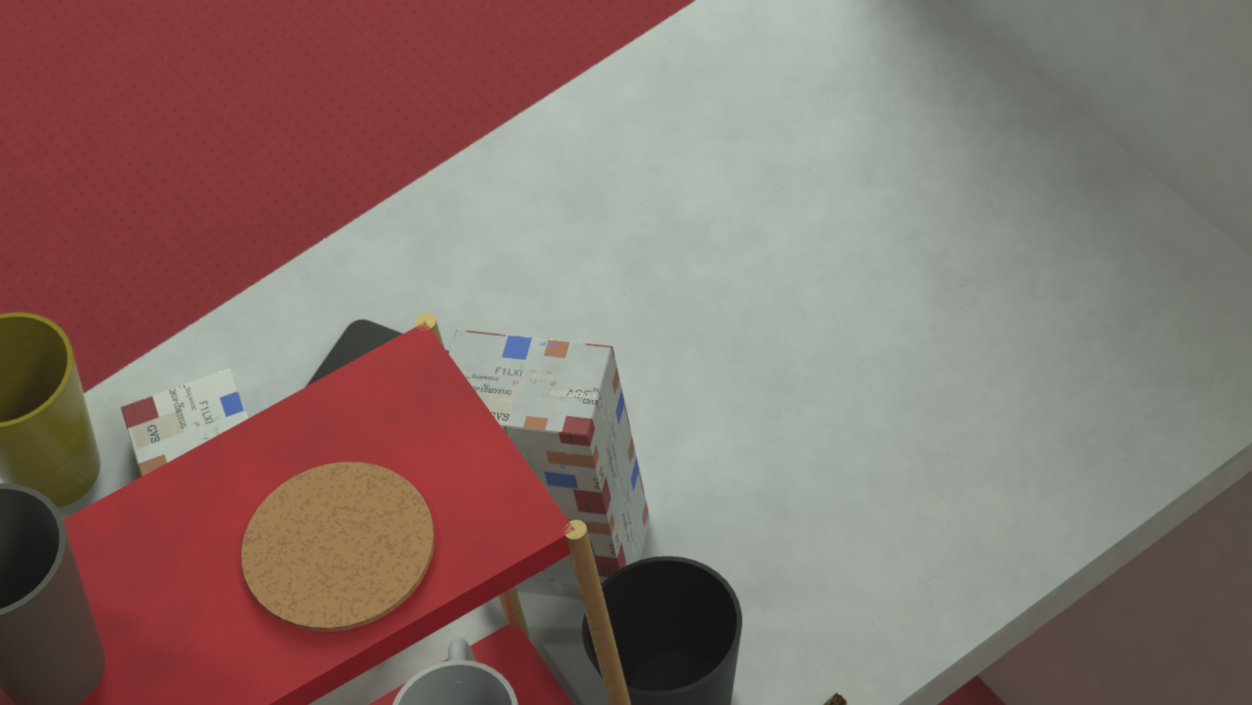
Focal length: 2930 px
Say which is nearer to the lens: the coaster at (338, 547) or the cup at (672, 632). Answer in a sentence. Comparing the coaster at (338, 547) and the cup at (672, 632), the smaller distance from the camera belongs to the coaster.
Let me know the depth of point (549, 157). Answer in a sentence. The range from the camera to point (549, 157) is 6.5 feet.
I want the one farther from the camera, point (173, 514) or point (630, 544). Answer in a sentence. Of point (173, 514) and point (630, 544), the one with the larger depth is point (630, 544).
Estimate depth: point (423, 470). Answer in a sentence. The range from the camera to point (423, 470) is 4.8 feet.
